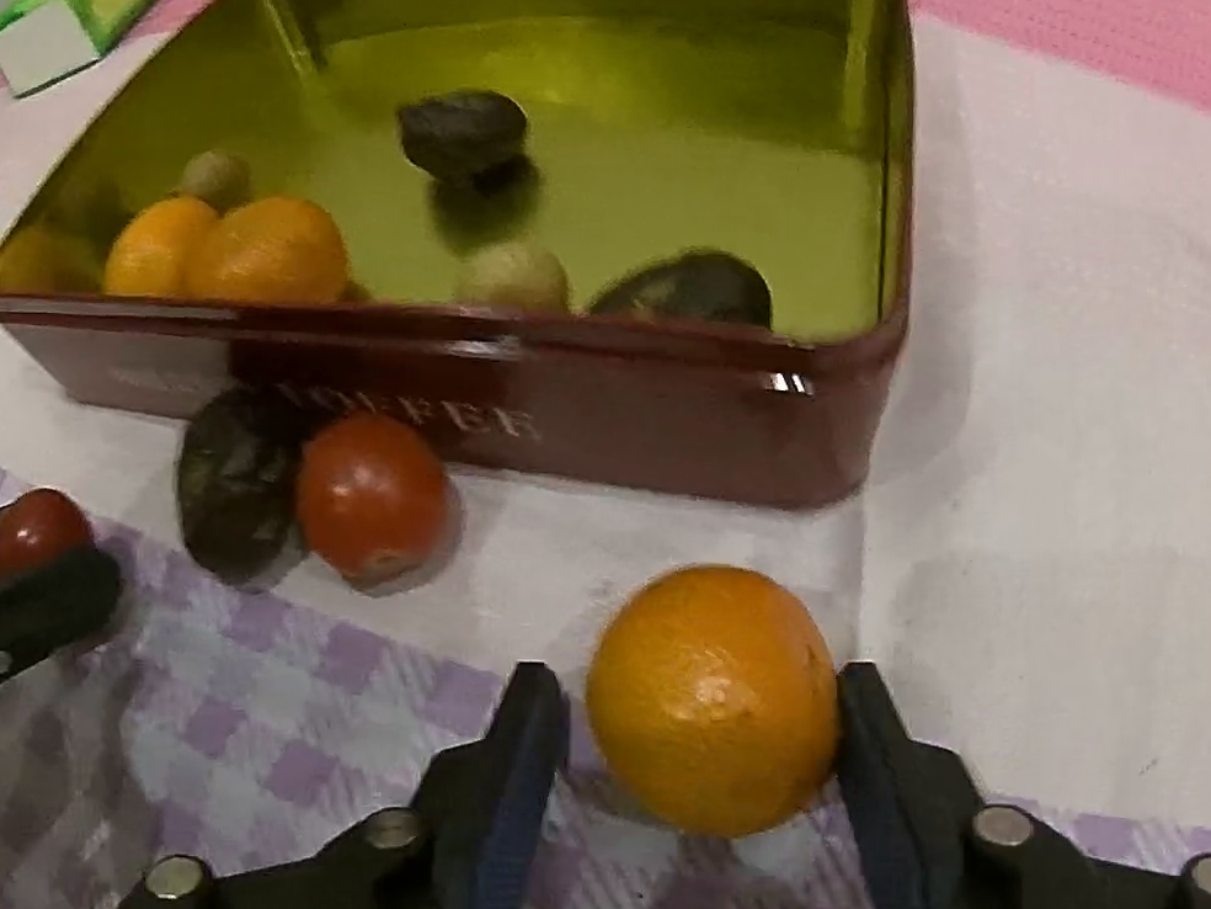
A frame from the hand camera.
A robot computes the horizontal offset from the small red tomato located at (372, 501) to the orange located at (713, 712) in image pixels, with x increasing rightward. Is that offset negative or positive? positive
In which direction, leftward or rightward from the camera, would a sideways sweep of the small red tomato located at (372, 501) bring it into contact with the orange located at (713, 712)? rightward
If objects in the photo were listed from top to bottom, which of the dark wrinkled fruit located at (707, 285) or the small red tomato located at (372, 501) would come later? the small red tomato
